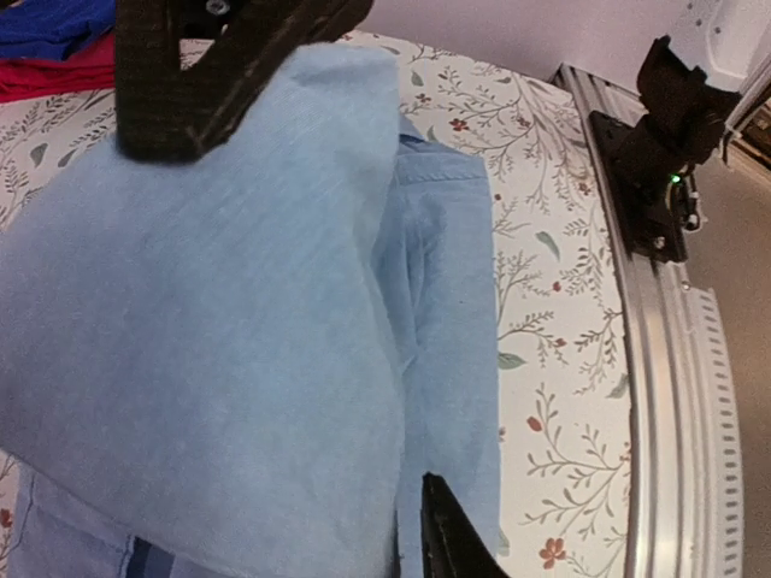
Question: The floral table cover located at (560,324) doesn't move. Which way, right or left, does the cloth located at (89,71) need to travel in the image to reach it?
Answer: right

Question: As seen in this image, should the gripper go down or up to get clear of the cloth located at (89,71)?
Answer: down

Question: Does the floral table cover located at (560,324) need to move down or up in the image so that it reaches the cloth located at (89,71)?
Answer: up

